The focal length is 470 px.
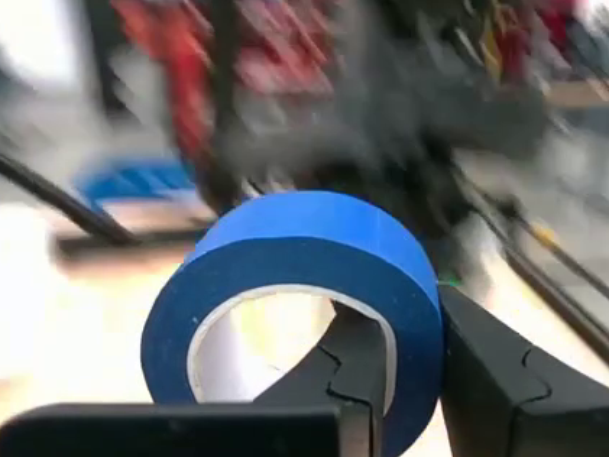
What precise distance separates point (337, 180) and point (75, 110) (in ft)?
16.987

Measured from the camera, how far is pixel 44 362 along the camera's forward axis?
48.8cm

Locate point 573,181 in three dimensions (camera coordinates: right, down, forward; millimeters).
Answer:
(2057, -360, 3343)

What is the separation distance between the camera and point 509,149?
20.3 cm

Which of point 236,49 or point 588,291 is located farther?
point 588,291

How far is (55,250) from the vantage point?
66.9 centimetres

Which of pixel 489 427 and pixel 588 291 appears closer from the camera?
pixel 489 427

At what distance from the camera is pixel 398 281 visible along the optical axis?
8.4cm

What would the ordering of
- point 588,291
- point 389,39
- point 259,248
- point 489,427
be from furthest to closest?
point 588,291 > point 389,39 > point 259,248 > point 489,427

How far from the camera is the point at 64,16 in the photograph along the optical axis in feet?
14.373

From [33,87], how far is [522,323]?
16.716ft

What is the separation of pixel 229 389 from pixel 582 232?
2.979 m

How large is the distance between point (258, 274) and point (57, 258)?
0.663 m

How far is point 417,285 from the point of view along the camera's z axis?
8.3 cm

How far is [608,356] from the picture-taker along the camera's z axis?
1.379 feet

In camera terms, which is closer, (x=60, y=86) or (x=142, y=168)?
(x=142, y=168)

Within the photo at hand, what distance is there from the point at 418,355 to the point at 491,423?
2.4cm

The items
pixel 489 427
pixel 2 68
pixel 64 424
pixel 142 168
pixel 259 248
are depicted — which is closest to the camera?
pixel 64 424

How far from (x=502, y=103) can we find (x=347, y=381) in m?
0.186

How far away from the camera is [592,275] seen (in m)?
2.153

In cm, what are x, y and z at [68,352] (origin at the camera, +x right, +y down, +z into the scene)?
(-23.5, 12.5, 50.0)

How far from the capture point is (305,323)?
520mm

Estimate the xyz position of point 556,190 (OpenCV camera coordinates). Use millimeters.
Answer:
(1830, -279, 3195)
